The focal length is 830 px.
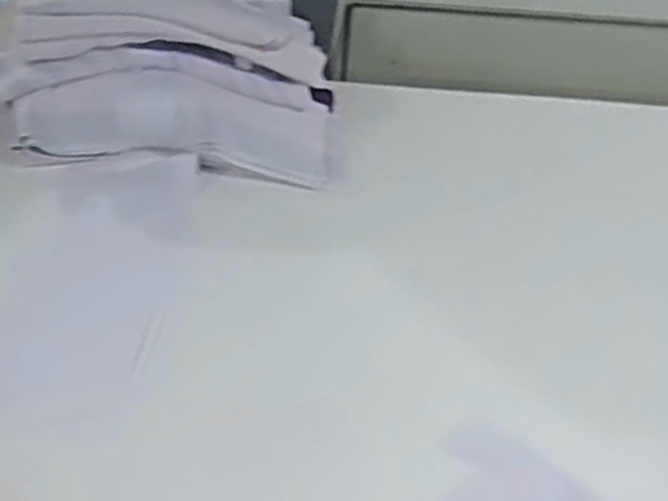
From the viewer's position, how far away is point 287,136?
106.6 cm

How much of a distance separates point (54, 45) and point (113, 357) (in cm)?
40.9

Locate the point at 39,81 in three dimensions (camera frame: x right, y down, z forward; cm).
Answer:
(-37.1, -21.3, 102.6)

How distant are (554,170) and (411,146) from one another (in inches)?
7.95

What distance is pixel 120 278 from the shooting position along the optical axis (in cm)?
89.3

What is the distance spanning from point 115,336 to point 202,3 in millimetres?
466

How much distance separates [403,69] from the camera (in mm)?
1434

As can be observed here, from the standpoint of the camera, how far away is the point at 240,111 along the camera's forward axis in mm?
1050

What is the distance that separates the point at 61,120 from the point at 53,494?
49.8cm

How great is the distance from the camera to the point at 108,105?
1.018 m

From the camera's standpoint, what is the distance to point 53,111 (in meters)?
1.011

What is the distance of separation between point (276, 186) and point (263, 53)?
184mm

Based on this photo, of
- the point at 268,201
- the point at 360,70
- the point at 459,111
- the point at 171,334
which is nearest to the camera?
the point at 171,334

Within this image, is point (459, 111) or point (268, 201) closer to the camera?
point (268, 201)

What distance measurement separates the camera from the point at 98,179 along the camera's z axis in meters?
0.991

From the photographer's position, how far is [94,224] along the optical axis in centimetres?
94.6

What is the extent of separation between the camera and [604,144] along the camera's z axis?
1171 millimetres

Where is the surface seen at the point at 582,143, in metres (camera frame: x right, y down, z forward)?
(0.346, -0.149, 1.173)

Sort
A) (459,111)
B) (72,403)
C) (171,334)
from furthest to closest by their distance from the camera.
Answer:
(459,111) > (171,334) > (72,403)

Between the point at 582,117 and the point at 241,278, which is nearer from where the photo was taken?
the point at 241,278

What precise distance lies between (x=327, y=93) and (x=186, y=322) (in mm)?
413

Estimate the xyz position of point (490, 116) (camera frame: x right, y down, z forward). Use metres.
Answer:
(0.222, -0.190, 1.188)

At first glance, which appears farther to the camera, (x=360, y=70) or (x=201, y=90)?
(x=360, y=70)
